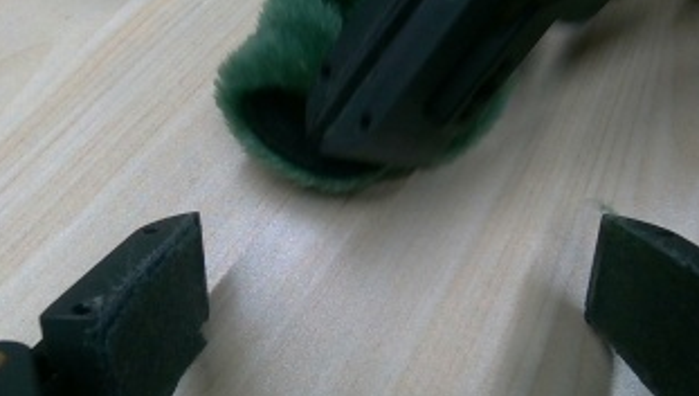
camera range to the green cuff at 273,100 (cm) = 10
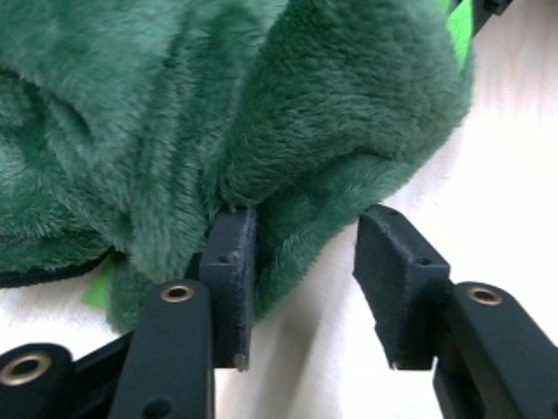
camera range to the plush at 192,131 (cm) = 9
